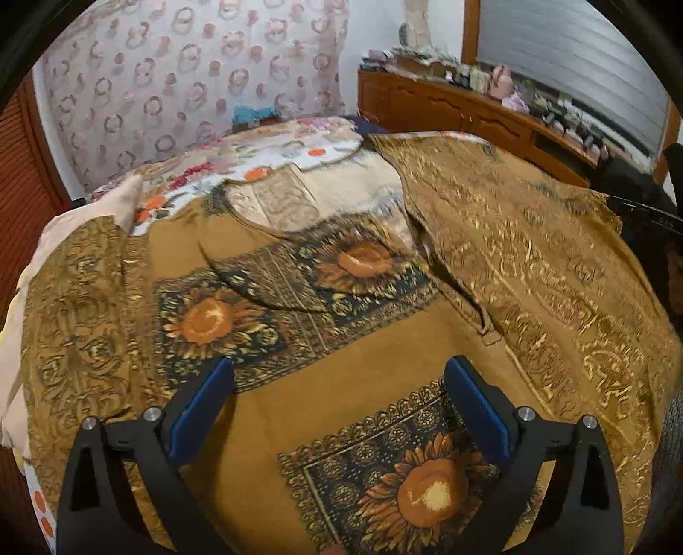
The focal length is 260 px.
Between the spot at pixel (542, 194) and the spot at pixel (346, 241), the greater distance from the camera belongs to the spot at pixel (542, 194).
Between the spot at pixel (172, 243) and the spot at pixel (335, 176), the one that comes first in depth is the spot at pixel (172, 243).
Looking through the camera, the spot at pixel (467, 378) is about 8.6 cm away.
